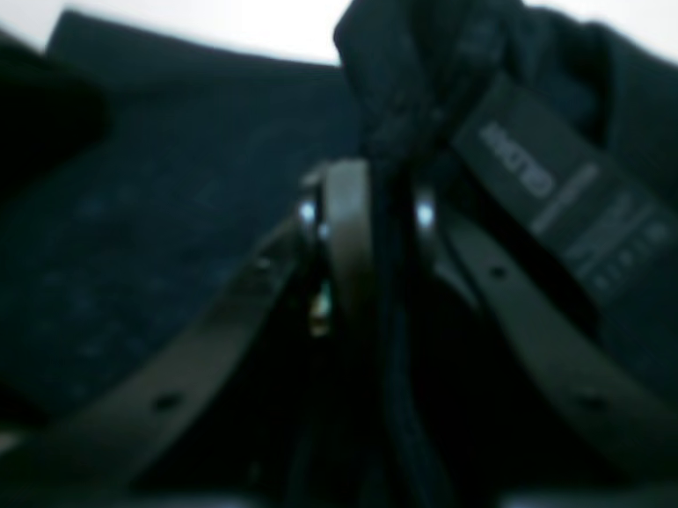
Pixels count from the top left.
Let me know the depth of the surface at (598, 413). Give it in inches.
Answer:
About 2.1 inches from the camera.
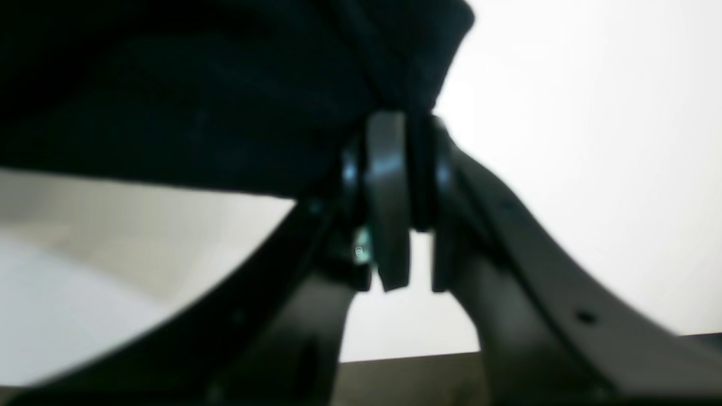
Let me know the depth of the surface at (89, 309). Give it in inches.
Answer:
About 8.2 inches from the camera.
